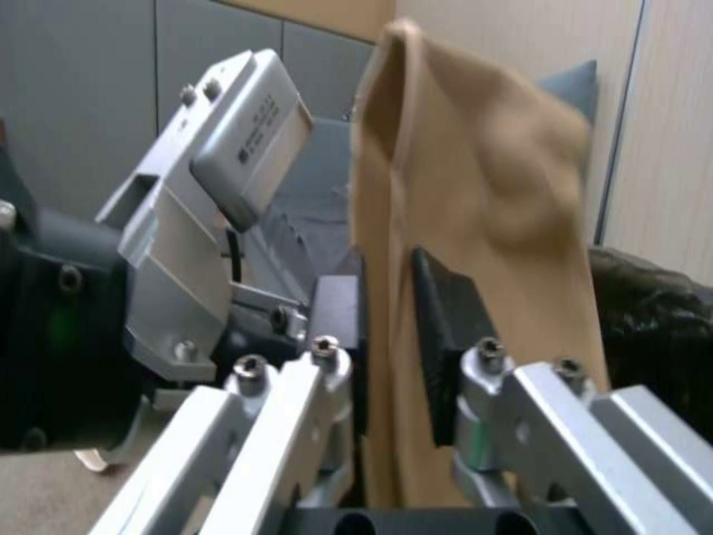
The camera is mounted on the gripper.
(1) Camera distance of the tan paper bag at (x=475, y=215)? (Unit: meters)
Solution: approximately 0.168 meters
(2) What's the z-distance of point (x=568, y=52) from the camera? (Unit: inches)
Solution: approximately 41.3 inches
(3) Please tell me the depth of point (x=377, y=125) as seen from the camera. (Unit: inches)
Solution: approximately 6.1 inches
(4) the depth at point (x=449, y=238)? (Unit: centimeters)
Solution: approximately 16.1 centimeters
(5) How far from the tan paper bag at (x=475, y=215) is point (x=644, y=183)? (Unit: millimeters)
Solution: approximately 976 millimeters
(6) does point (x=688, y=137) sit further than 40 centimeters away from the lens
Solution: yep
